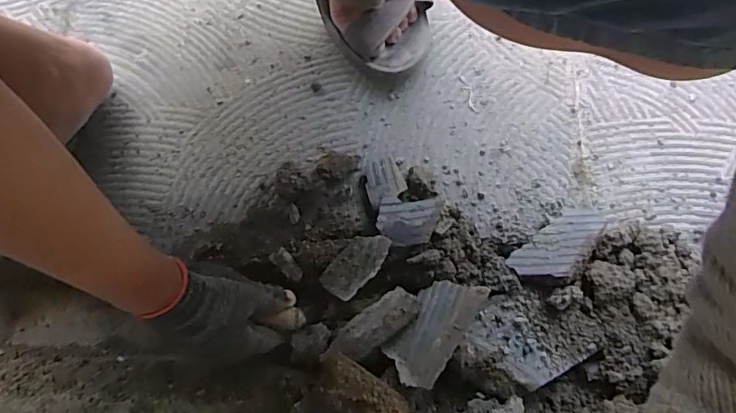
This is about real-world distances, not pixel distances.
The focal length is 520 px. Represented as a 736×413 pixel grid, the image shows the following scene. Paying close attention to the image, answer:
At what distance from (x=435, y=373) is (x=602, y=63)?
0.396m

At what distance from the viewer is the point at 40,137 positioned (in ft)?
1.028

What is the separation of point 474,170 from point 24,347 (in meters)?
0.532

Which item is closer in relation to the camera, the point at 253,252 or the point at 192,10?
the point at 253,252

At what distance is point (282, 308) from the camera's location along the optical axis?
490 millimetres

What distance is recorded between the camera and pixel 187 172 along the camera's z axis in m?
0.570

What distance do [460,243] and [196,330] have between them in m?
0.267

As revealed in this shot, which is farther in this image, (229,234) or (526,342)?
(229,234)

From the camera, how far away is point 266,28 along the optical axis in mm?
616

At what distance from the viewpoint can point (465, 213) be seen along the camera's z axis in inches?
21.66

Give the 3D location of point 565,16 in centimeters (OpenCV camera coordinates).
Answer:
(9.1, -8.8, 24.3)

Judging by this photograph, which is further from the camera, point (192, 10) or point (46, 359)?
point (192, 10)

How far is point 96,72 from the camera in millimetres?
535

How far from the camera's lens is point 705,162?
22.11 inches

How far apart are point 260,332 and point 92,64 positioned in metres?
0.325

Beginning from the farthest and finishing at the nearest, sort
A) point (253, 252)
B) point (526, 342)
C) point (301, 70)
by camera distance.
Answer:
point (301, 70)
point (253, 252)
point (526, 342)

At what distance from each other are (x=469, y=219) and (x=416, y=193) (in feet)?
0.199

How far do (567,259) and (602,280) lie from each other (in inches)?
1.57

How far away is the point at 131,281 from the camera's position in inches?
14.84

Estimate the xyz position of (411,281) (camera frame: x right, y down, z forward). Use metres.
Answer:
(0.044, 0.076, 0.528)

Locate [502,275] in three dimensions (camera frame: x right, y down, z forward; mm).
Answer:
(133, 68, 517)

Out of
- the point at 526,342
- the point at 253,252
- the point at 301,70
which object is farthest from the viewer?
the point at 301,70

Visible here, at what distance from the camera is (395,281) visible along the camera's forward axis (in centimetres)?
53.1
